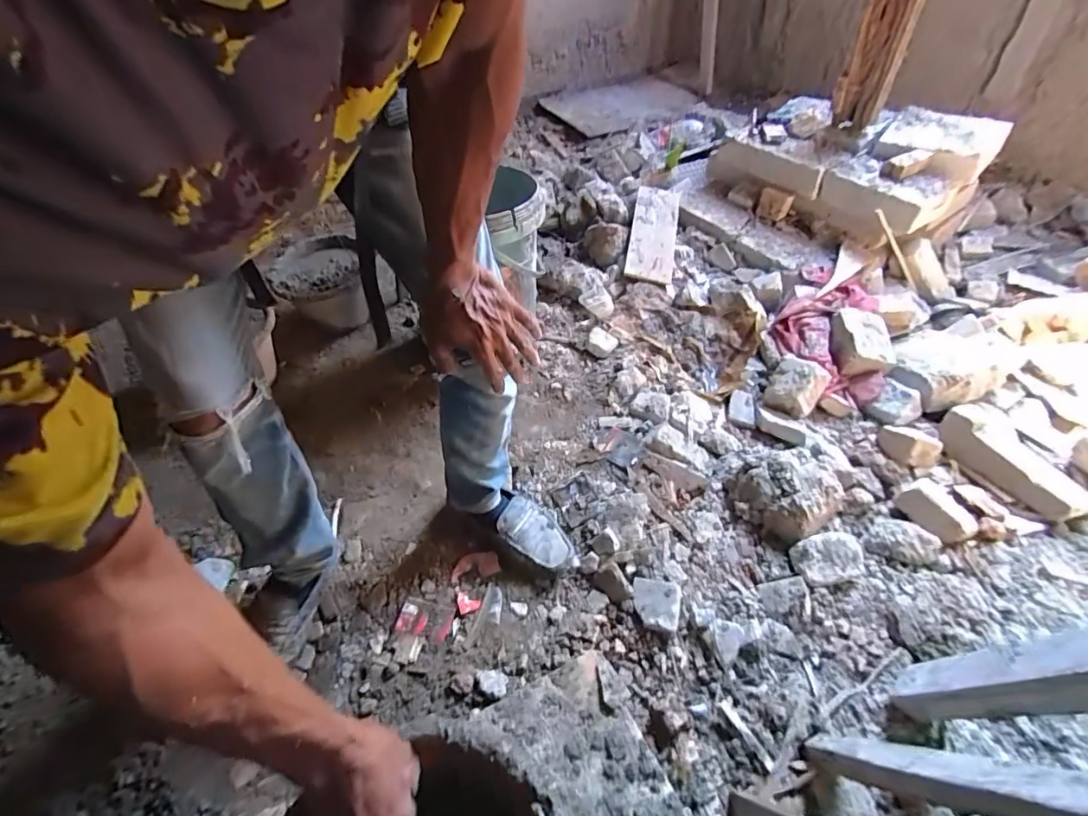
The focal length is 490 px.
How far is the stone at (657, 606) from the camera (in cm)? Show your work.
Edges: (657, 580), (657, 632)
True size ≈ 8.4 cm
Apparent size = 632 − 580 = 52 px
Depth = focal length × true size / apparent size = 490 × 8.4 / 52 = 79.2 cm
